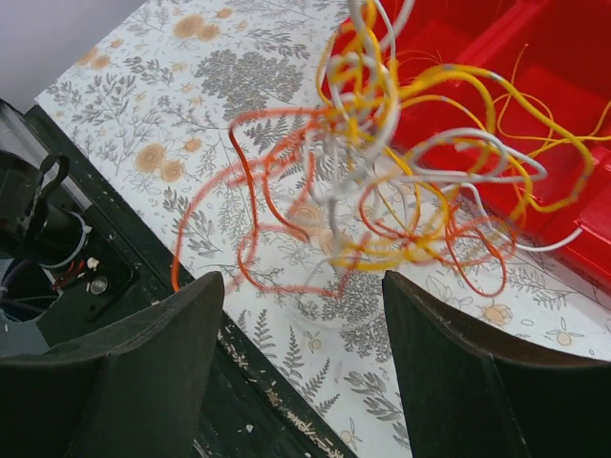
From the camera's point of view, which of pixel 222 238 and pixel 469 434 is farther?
pixel 222 238

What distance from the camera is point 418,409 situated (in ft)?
0.343

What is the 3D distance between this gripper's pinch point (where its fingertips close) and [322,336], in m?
0.182

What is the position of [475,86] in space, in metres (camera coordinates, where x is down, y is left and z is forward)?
(-0.115, -0.133, 0.290)

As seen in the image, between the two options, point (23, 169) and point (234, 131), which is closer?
point (23, 169)

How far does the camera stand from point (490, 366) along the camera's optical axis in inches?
2.51

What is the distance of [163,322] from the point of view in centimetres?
9.1

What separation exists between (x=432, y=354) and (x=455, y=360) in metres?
0.014

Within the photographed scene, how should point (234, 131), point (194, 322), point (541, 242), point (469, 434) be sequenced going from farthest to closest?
point (234, 131) → point (541, 242) → point (194, 322) → point (469, 434)

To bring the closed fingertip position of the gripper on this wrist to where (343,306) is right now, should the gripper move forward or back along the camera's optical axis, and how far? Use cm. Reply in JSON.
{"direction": "forward", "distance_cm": 17.4}

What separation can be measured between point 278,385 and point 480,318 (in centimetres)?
17.5

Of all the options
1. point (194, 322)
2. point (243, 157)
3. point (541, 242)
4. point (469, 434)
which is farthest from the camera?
point (243, 157)

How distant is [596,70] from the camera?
1.071 feet

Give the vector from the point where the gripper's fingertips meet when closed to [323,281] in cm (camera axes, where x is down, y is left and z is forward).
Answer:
(2.4, -1.7, 18.6)

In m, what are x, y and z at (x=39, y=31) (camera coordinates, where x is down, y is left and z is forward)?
(-0.299, 0.394, 0.549)

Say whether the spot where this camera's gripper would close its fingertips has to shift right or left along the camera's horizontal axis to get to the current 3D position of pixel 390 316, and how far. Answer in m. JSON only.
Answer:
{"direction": "right", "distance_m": 0.033}

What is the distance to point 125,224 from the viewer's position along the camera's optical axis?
0.418 meters

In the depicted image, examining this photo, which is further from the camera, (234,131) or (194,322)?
(234,131)

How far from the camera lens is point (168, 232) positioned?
39.6 centimetres

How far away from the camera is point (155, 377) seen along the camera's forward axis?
84mm

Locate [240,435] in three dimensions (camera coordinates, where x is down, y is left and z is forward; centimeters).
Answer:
(16.6, 5.4, 30.6)

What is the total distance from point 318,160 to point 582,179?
0.225m

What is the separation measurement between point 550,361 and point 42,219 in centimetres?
42.0

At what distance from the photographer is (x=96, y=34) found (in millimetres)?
603

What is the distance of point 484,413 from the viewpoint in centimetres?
6.6

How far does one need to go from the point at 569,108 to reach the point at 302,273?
0.288 meters

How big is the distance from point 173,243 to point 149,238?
0.034 meters
